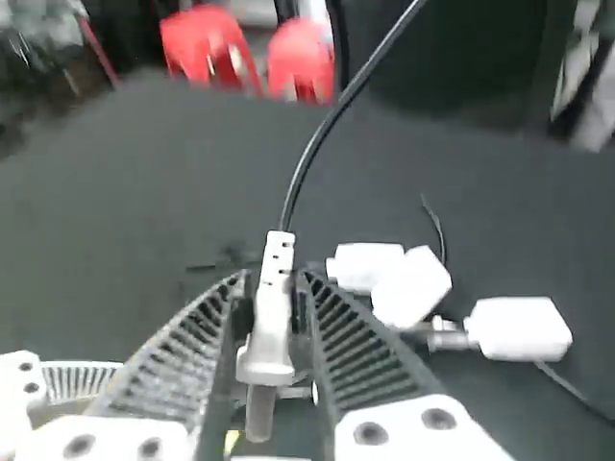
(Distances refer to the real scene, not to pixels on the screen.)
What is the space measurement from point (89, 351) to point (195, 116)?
1.139ft

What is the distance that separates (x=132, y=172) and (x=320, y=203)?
247mm

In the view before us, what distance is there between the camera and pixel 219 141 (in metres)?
0.530

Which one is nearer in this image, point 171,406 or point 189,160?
point 171,406

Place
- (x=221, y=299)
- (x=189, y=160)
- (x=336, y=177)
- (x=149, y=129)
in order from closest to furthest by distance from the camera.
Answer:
1. (x=221, y=299)
2. (x=336, y=177)
3. (x=189, y=160)
4. (x=149, y=129)

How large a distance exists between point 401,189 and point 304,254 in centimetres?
11.3

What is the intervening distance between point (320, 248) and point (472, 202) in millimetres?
137

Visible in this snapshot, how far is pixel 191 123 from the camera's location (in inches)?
22.76

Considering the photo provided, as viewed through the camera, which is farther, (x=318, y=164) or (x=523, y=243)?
(x=318, y=164)

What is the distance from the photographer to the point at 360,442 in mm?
75

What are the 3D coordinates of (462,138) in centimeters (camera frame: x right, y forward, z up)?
(16.2, 44.2, 8.6)

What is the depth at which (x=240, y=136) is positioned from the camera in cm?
53.0

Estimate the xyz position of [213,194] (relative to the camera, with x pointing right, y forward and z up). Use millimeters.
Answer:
(-92, 456, 31)

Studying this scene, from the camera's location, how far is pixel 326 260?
357 millimetres

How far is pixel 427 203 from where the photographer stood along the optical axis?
0.385 meters

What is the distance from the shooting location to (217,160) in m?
0.501

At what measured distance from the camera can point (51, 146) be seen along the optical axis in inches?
23.86
